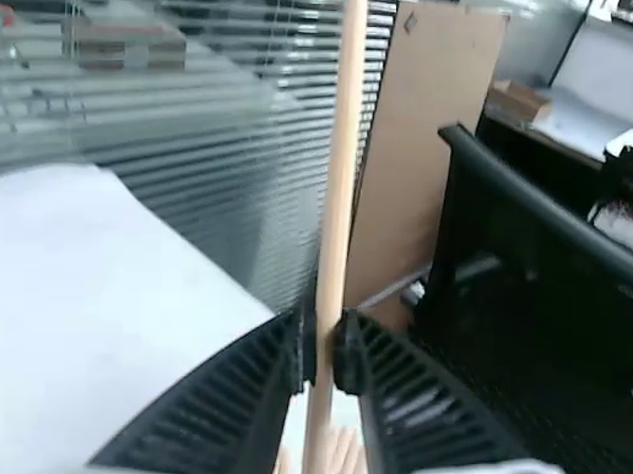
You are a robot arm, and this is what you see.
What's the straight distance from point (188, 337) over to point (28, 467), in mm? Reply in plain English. The straight-line distance between point (188, 337) and point (28, 467) is 157 millimeters.
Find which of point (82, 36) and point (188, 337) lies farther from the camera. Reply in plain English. For point (82, 36) versus point (188, 337), the deeper object is point (82, 36).
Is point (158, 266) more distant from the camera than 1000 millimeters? no
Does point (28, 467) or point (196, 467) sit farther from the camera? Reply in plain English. Looking at point (28, 467) and point (196, 467), the one further back is point (28, 467).
